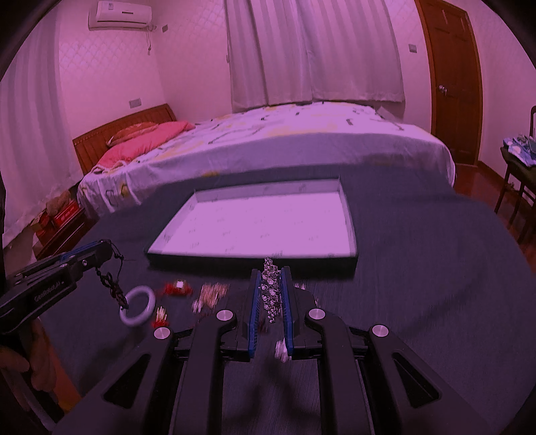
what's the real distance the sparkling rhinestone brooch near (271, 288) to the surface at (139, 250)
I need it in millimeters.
358

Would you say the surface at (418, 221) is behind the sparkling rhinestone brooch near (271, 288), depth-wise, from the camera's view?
Yes.

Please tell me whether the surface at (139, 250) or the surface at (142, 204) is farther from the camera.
surface at (142, 204)

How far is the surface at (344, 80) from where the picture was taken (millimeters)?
1387

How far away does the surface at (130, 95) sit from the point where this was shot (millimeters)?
1391

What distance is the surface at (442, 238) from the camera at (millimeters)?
239

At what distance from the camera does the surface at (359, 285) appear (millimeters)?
220

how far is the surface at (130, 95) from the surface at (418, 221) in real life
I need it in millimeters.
2390

